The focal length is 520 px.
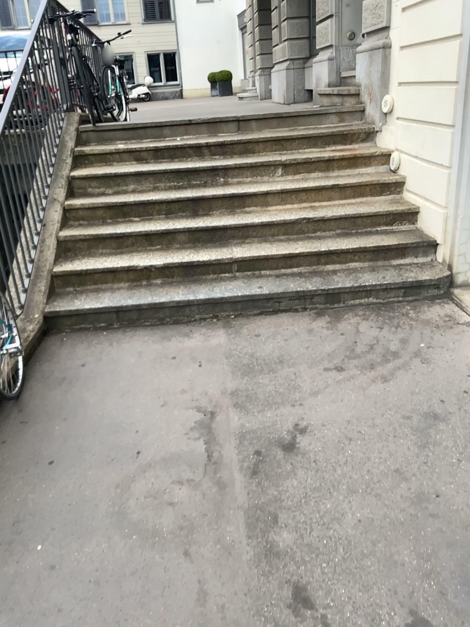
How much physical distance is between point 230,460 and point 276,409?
17.2 inches

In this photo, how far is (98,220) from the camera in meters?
4.22

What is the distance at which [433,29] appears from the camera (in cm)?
363

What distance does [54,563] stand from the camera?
1.81 meters

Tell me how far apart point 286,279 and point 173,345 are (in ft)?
3.25

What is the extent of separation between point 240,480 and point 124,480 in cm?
48

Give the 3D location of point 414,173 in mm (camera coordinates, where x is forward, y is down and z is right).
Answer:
(4117, -1043, 1413)

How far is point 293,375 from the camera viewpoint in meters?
2.88

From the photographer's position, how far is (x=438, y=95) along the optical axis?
11.9 feet

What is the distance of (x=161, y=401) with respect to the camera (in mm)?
2713

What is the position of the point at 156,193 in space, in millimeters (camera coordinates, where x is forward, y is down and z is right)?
(4465, -964, -659)

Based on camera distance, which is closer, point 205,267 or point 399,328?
point 399,328

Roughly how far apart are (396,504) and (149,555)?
0.92 m

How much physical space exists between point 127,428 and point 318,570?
1.15 meters

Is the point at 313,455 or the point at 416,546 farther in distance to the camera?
the point at 313,455

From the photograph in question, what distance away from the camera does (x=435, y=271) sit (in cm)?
366

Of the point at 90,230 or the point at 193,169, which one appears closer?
the point at 90,230

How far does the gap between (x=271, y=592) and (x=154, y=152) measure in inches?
161

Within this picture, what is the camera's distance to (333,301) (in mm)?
3709

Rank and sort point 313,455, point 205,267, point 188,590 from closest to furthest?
point 188,590 < point 313,455 < point 205,267

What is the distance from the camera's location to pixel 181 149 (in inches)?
192

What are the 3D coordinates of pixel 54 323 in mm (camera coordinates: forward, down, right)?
(3684, 117, -1266)

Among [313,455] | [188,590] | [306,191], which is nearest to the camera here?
[188,590]
